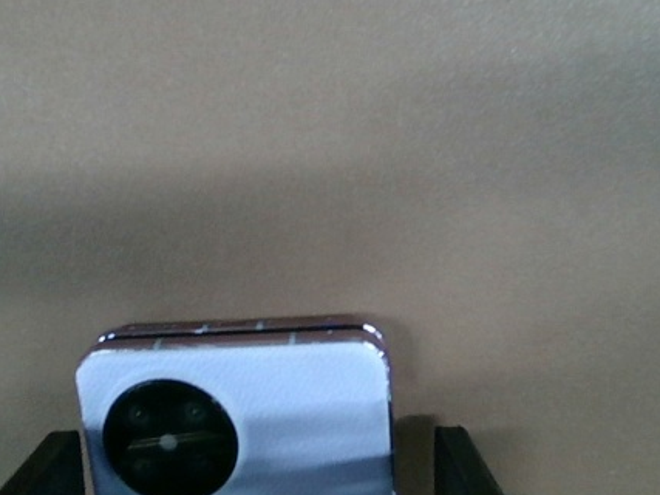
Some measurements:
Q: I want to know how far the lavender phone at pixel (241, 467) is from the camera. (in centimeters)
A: 13.6 cm
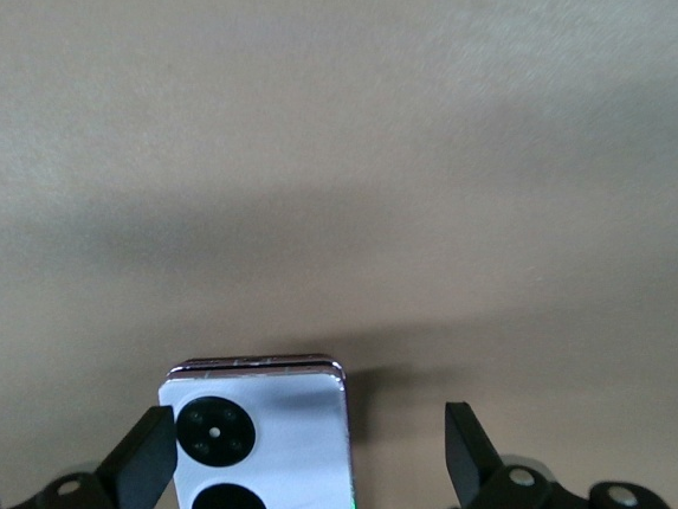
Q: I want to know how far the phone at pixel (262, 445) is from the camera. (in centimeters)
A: 17.8 cm
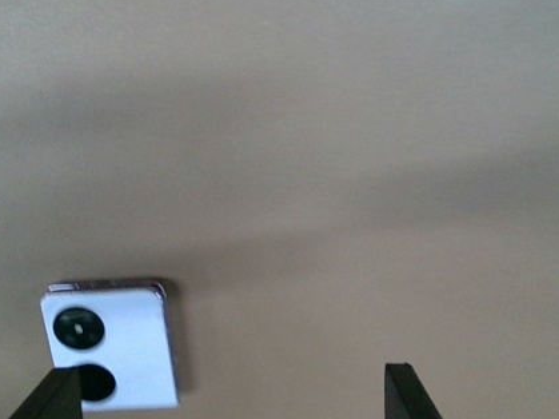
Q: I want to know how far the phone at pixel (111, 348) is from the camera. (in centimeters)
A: 30.7 cm
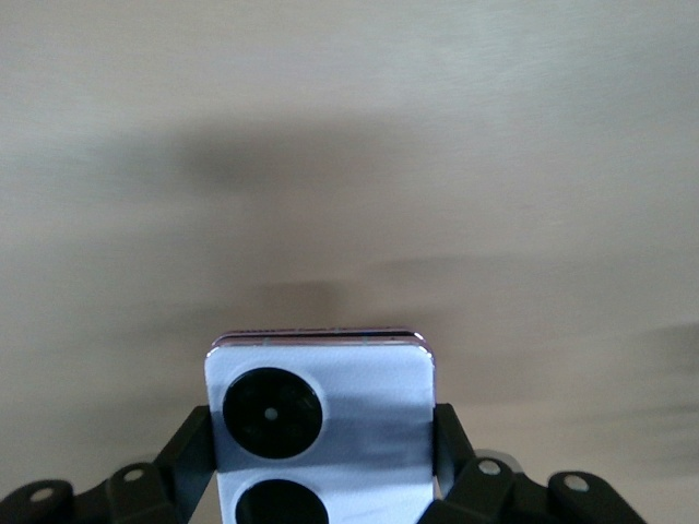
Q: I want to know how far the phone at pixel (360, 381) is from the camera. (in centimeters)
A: 12.8 cm
